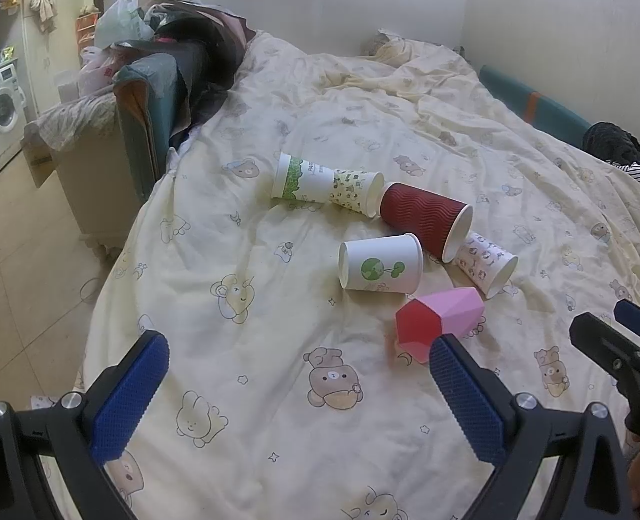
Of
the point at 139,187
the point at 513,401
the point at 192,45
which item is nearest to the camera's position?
the point at 513,401

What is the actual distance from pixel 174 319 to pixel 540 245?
564 mm

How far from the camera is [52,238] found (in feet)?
3.125

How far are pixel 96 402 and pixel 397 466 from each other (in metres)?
0.232

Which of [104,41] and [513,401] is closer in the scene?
[513,401]

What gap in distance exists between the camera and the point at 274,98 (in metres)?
0.704

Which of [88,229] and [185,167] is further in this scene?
[88,229]

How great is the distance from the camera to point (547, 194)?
0.586 m

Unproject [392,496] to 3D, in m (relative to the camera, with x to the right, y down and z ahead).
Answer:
(0.060, 0.183, 0.182)

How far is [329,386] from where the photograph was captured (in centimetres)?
26.5

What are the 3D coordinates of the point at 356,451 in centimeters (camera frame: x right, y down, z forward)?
(3.2, 15.6, 21.5)

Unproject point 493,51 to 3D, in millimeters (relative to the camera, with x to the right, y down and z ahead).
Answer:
(976, -1112, 1190)

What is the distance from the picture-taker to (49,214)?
105.1 cm

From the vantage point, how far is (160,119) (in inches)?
17.62

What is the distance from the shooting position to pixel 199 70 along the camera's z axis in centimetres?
67.6

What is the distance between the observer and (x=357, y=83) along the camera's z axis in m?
1.032

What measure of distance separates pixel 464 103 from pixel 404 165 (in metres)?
0.722

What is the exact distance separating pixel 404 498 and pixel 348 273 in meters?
0.226

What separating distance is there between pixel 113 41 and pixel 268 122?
2.538 ft

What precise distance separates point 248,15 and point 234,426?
165.5 centimetres

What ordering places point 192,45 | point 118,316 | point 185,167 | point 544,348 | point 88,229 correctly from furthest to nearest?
point 88,229 > point 192,45 > point 185,167 > point 544,348 > point 118,316

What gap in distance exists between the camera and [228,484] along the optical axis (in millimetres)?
170
